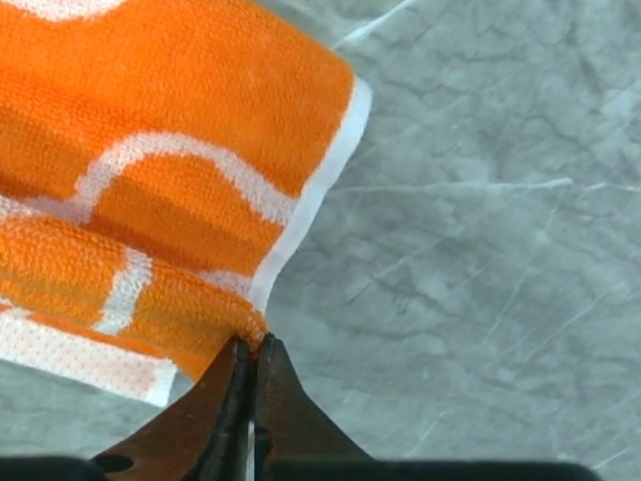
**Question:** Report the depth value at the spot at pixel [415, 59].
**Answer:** 7 in

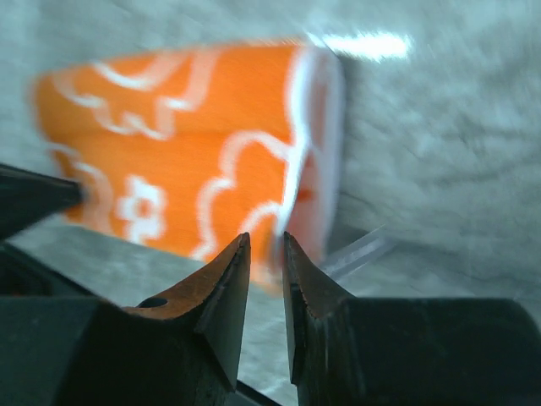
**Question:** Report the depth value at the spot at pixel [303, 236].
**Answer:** 7 in

